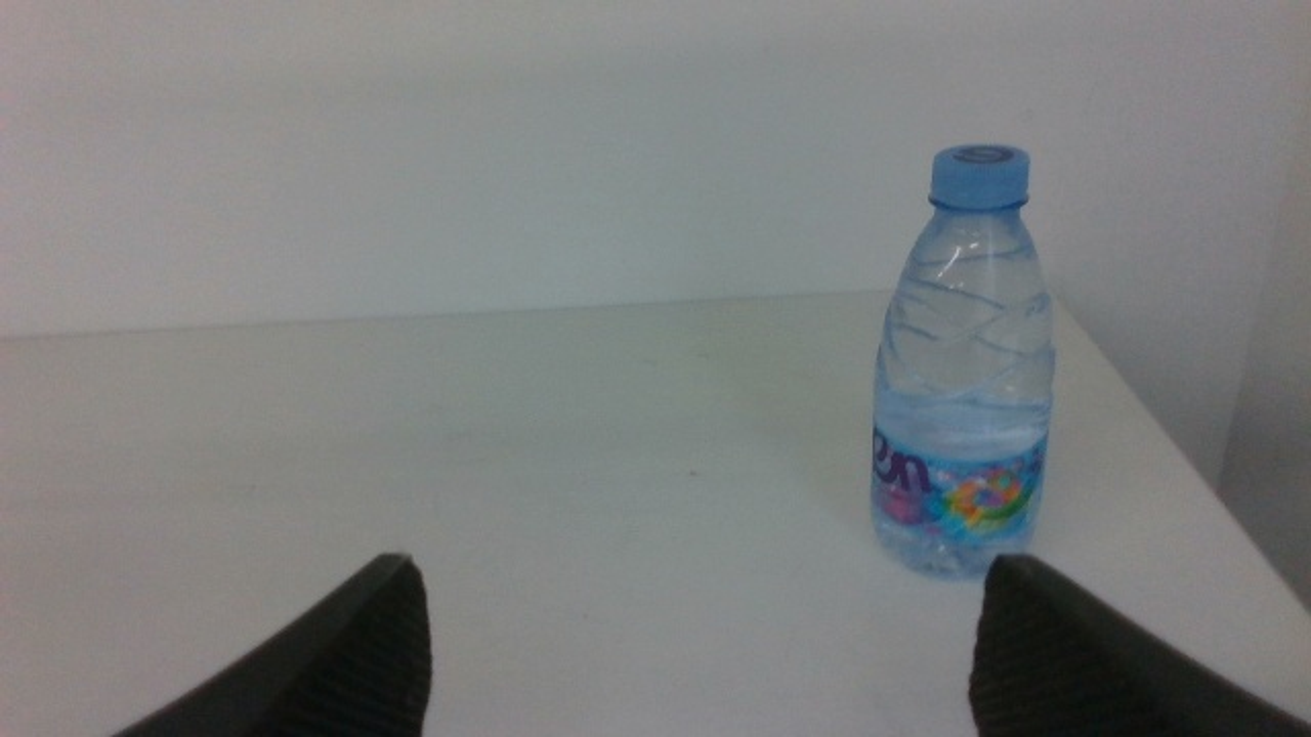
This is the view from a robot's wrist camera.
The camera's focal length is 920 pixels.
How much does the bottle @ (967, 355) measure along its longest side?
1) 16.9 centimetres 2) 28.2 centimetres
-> 1) 16.9 centimetres
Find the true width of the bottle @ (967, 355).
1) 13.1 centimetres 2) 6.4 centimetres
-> 2) 6.4 centimetres
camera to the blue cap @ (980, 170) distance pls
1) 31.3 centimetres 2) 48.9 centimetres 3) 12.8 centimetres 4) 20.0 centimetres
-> 1) 31.3 centimetres
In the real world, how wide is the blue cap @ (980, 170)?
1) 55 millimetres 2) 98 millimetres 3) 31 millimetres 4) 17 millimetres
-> 3) 31 millimetres
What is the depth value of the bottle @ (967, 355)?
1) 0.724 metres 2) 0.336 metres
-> 2) 0.336 metres
